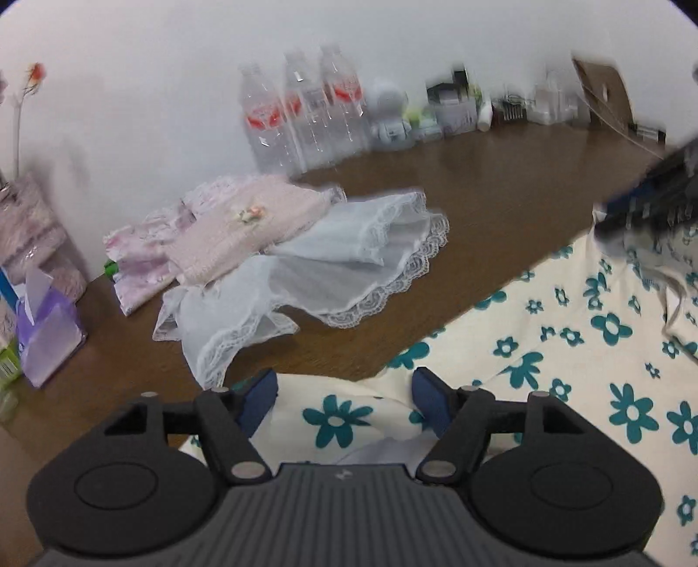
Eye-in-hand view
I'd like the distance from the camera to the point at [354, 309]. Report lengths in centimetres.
22.5 centimetres

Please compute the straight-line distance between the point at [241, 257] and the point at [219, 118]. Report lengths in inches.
13.2 inches

